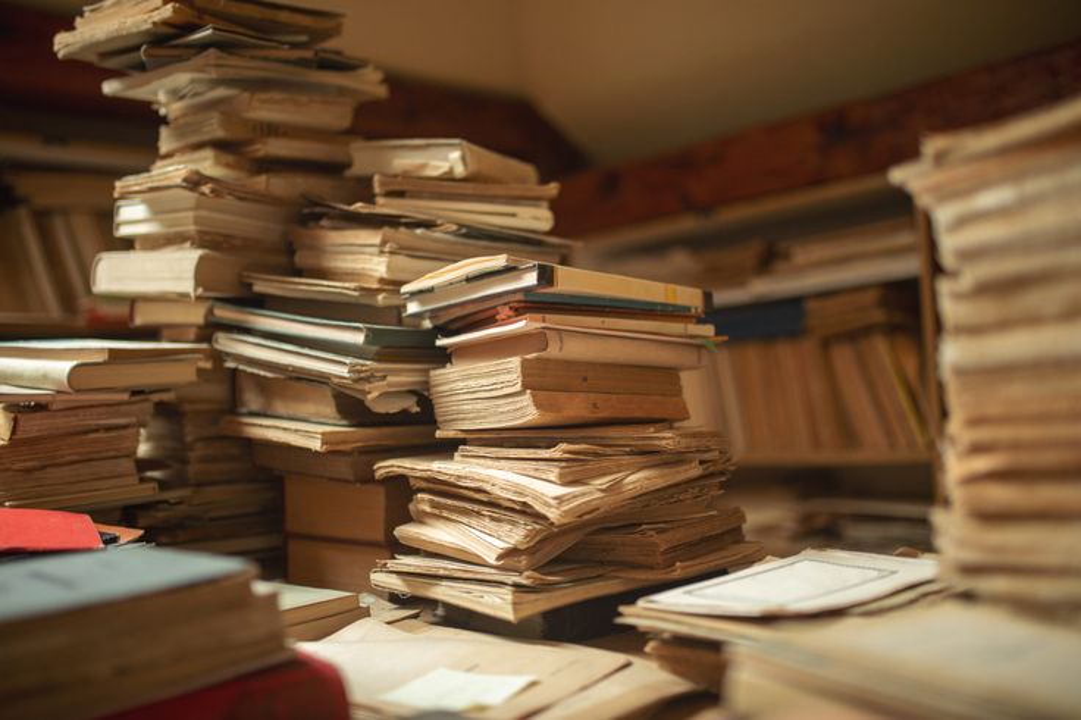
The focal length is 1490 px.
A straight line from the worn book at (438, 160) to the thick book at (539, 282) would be 0.32 m long.
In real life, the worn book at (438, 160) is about 0.21 m long.
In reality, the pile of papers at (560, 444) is 0.34 m wide.
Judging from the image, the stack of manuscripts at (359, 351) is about 0.51 m long.
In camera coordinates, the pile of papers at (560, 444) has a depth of 1.46 m.
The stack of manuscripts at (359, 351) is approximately 0.25 m in width.
